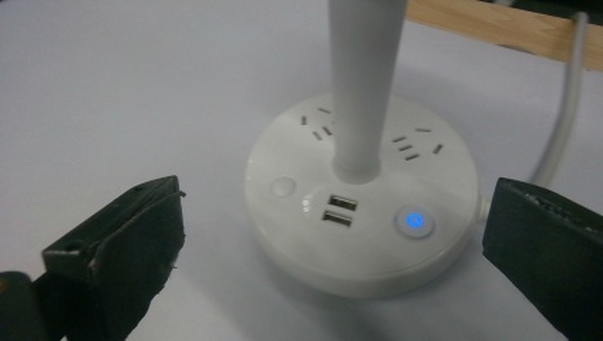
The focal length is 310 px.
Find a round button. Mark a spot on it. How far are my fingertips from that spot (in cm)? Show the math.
Where the fingertips would meet: at (325, 188), depth: about 11.2 cm
Round button: at (415, 223), depth: about 13.6 cm
Forward = object depth - fingertip depth = 13.6 - 11.2 = 2.4 cm
Right of the fingertips: about 4.2 cm
Down from the fingertips: about 1.7 cm
Distance = sqrt(forward^2 + right^2 + down^2) = sqrt(2.4^2 + 4.2^2 + 1.7^2) = 5.1 cm
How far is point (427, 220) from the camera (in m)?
0.136
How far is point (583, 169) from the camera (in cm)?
17.5
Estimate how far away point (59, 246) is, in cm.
5.6
